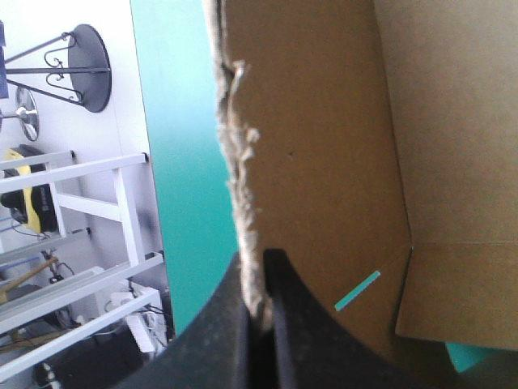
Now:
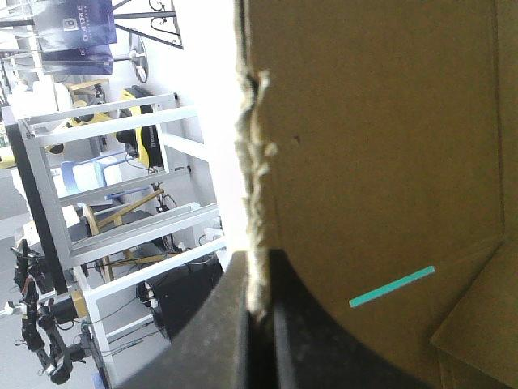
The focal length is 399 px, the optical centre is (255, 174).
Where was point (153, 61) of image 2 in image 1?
[45, 119]
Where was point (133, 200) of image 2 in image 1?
[18, 274]
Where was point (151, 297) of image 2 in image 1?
[52, 379]
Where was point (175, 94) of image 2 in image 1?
[71, 151]
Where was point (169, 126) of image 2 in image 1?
[65, 186]
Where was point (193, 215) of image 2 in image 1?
[95, 280]
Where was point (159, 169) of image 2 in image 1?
[51, 235]
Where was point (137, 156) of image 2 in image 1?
[25, 221]
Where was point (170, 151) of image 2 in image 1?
[66, 213]
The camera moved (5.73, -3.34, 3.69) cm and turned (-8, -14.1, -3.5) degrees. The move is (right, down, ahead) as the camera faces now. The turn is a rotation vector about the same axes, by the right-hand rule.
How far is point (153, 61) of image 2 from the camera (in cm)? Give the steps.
In image 1: (45, 119)
Lens distortion: small
With the camera's turn undone = (45, 119) rotated by (8, 14.1, 3.5) degrees = (159, 59)
Shift in x = 159 - 153 = 6 px, too small to triangulate
Depth by eye ≈ 338.6 cm
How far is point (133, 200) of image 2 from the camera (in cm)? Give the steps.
In image 1: (18, 274)
Lens distortion: small
With the camera's turn undone = (18, 274) rotated by (8, 14.1, 3.5) degrees = (136, 199)
Shift in x = 136 - 133 = 3 px, too small to triangulate
Depth by eye ≈ 422.3 cm
